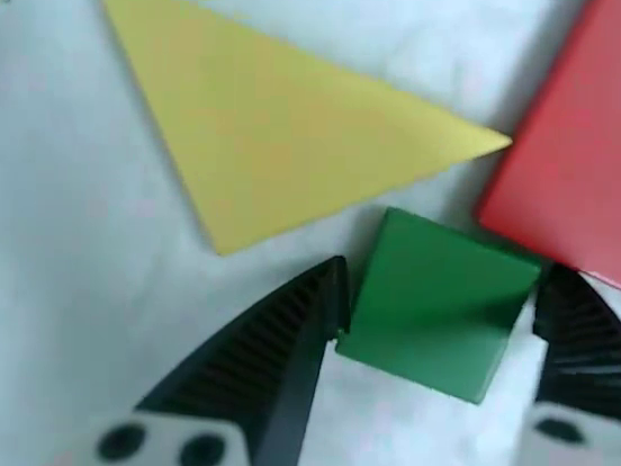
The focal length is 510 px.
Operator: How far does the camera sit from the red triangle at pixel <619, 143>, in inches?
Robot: 4.5 inches.
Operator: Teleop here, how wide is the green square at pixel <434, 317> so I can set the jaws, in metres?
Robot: 0.035 metres.
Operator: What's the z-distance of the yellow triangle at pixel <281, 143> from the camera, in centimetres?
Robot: 12.2 centimetres.
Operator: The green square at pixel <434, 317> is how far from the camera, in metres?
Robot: 0.118 metres.
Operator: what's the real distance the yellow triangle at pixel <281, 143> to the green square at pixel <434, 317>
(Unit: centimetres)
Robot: 5.4 centimetres.
